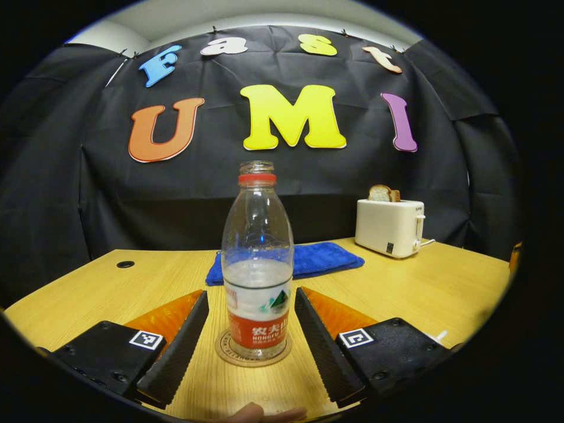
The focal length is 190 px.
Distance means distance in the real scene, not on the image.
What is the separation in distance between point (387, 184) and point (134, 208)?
34.27 inches

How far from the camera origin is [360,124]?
566 mm

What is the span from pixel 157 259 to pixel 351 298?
476mm

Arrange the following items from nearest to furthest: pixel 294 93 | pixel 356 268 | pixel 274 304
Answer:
pixel 274 304
pixel 356 268
pixel 294 93

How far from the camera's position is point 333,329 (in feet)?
0.286

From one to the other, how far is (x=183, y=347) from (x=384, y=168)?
72.5 cm

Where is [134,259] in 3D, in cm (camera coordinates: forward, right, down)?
(38.5, -40.5, 15.5)

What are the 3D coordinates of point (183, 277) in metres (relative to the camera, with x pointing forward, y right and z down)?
(0.329, -0.203, 0.159)

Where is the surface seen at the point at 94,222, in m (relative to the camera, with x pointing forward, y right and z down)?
(0.418, -0.678, 0.043)

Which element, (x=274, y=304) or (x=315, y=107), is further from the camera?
(x=315, y=107)

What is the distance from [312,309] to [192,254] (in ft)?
1.494

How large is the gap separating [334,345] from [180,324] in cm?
9.0

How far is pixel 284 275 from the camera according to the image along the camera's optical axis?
13.6cm

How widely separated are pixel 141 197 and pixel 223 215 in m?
0.277

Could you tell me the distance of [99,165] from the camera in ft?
1.311

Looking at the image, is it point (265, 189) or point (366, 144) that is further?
point (366, 144)

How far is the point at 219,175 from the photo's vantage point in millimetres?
509

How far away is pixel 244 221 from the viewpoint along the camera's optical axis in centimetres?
13.1

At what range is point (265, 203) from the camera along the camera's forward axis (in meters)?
0.137

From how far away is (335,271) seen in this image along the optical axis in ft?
1.216

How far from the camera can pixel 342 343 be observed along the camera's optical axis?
0.219 ft

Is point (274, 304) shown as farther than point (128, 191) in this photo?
No

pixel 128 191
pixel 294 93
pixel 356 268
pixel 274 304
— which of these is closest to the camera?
pixel 274 304
